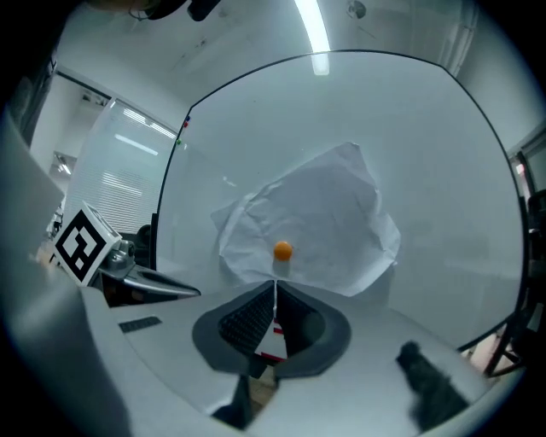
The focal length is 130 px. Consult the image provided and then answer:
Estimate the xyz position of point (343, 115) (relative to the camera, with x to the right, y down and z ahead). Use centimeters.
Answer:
(13.3, -20.0, 19.5)

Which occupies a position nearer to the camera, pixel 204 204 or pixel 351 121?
pixel 351 121

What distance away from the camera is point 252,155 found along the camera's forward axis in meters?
0.26

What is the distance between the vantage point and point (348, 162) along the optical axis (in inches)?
7.15

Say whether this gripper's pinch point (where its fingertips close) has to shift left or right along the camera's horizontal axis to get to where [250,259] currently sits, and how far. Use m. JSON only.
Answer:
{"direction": "left", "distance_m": 0.036}

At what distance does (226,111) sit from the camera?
13.19 inches

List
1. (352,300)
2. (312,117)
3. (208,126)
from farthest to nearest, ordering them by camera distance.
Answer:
1. (208,126)
2. (312,117)
3. (352,300)

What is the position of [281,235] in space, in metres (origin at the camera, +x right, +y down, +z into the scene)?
(0.011, 0.028, 0.204)

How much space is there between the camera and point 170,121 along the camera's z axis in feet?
2.26

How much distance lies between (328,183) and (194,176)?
0.36m

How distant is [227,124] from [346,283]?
46.7cm

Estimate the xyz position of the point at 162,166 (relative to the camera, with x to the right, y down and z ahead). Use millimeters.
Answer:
(-494, -223, 434)

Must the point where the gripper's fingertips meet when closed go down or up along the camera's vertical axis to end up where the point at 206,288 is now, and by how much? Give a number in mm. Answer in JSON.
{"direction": "down", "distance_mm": 109}

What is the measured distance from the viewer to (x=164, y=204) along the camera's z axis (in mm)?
389

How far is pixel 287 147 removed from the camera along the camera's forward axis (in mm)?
227

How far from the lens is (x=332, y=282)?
161 millimetres

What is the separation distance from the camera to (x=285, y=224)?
0.670 feet

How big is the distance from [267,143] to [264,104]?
0.15 m

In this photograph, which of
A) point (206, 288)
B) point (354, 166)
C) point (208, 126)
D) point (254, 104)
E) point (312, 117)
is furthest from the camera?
point (208, 126)

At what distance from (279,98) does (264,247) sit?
362 mm

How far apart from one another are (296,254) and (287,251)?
15mm

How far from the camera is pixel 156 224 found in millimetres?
392

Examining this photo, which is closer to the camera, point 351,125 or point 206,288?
point 351,125

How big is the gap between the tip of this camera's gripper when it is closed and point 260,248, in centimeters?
10.8

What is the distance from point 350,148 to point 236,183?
0.23 meters

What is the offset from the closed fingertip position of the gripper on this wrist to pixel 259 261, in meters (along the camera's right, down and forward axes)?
(-0.019, 0.021, 0.103)

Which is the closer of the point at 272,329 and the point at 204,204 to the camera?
the point at 272,329
